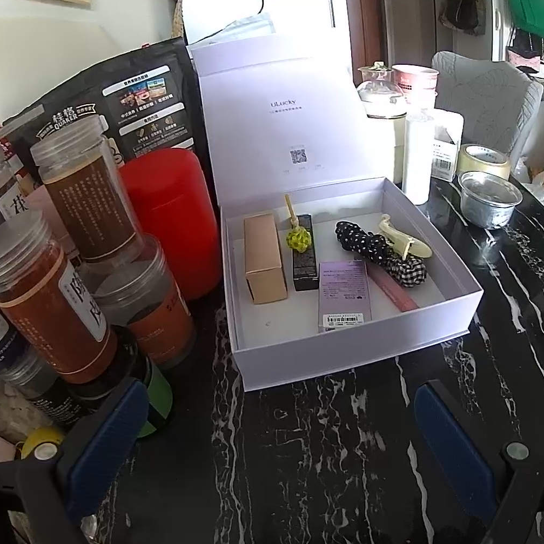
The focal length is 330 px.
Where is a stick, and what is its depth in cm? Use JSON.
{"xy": [300, 241], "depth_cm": 35.6}
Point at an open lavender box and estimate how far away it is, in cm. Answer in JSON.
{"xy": [356, 352], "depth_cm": 26.9}
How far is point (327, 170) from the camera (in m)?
0.402
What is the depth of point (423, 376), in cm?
26.5
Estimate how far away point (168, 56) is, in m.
0.317
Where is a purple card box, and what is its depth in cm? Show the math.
Location: (342, 293)
Edge pixels: (320, 296), (368, 292)
Apparent span = √((368 − 320)² + (296 − 292)²) = 48 px
Actual span ≈ 4.8 cm
Distance = focal length × actual span / apparent span = 330 × 4.8 / 48 = 33.0 cm
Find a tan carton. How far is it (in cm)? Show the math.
Location: (262, 260)
Edge pixels: (244, 262), (280, 255)
Apparent span = √((280 − 244)² + (262 − 255)²) = 37 px
Actual span ≈ 3.7 cm
Distance = focal length × actual span / apparent span = 330 × 3.7 / 37 = 33.0 cm
